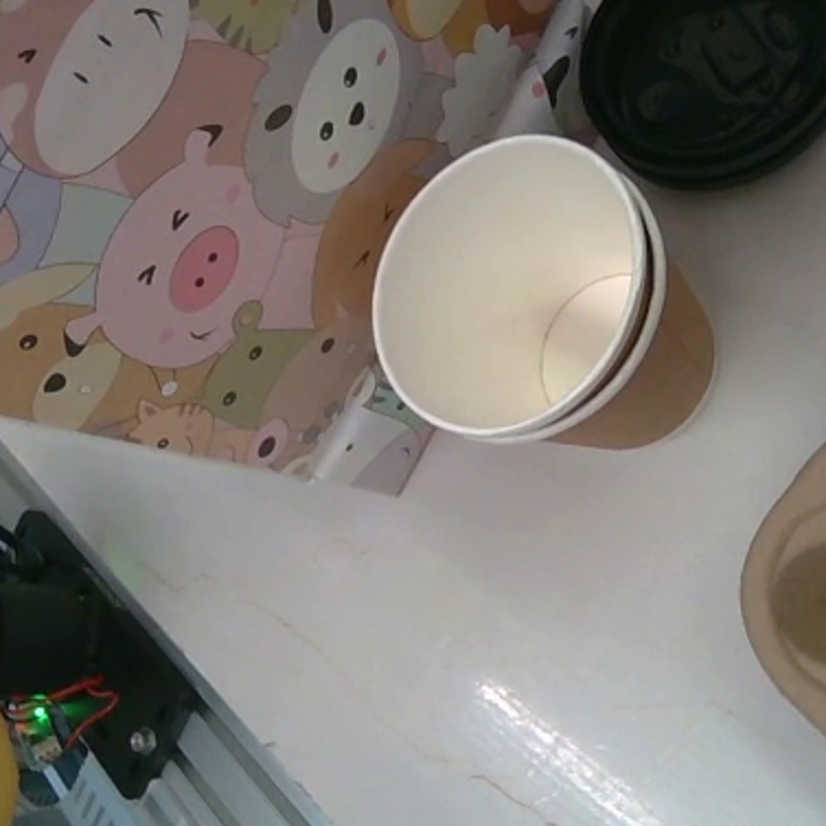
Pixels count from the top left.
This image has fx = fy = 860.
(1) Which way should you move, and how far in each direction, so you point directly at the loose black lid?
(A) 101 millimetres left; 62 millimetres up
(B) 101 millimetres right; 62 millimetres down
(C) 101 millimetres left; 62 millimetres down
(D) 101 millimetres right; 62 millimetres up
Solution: D
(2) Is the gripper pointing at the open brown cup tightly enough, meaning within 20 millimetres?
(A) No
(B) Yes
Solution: A
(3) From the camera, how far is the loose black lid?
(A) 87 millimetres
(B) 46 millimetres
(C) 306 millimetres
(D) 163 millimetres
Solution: C
